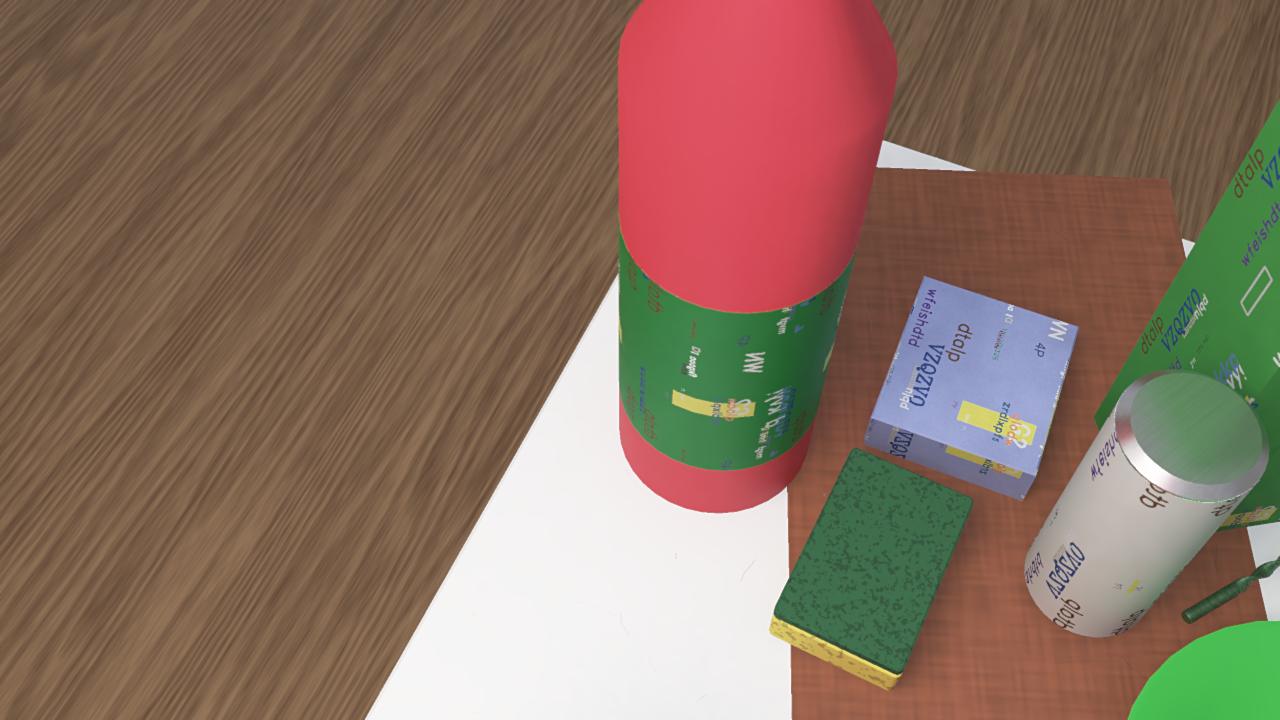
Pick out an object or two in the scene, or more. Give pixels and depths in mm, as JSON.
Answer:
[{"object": "can", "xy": [1144, 500], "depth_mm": 467}, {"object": "sponge", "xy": [871, 568], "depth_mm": 552}]

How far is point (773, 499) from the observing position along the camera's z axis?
23.54 inches

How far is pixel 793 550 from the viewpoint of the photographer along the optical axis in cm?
58.4

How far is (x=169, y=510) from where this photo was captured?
1.449 meters

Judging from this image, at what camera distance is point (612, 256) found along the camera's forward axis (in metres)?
1.644

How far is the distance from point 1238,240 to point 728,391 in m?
0.192

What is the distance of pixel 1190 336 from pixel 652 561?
238 mm

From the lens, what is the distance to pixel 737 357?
0.487m

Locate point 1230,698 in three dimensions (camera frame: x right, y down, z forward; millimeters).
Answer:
(239, 137, 540)

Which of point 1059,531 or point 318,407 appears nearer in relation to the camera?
point 1059,531

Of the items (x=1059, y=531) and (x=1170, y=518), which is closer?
(x=1170, y=518)

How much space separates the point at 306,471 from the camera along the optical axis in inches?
58.13

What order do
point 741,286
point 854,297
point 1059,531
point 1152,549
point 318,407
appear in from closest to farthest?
point 741,286
point 1152,549
point 1059,531
point 854,297
point 318,407

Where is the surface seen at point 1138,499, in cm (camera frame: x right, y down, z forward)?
(17.5, 4.9, 46.9)

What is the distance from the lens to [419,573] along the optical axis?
4.633 feet

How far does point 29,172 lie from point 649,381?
56.54 inches

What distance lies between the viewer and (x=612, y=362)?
63.7 centimetres

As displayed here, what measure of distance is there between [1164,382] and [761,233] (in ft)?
0.533
